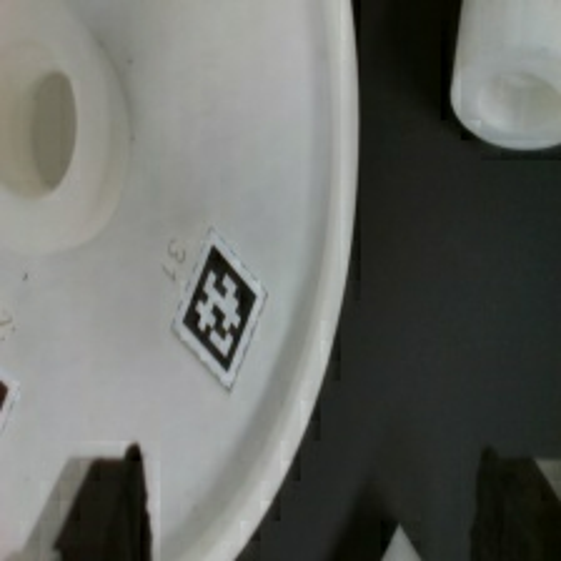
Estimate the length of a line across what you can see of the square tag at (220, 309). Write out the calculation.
Actual size: about 2.6 cm
Endpoints: (186, 295), (255, 323)
Apparent size = sqrt((255 - 186)^2 + (323 - 295)^2) = 74 px
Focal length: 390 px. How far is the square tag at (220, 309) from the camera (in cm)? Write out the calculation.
Depth = focal length * actual size / apparent size = 390 * 2.6 / 74 = 13.7 cm
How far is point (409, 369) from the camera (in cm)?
16.3
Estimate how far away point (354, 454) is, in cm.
16.1
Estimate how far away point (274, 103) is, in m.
0.145
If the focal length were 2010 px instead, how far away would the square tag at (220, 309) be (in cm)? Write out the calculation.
Depth = focal length * actual size / apparent size = 2010 * 2.6 / 74 = 70.6 cm
